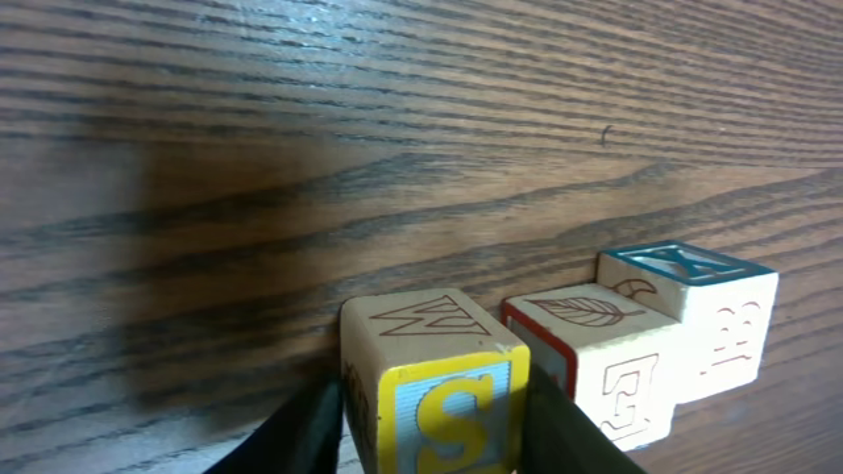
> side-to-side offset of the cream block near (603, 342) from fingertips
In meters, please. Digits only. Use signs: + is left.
-0.039
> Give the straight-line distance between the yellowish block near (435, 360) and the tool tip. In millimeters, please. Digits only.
26
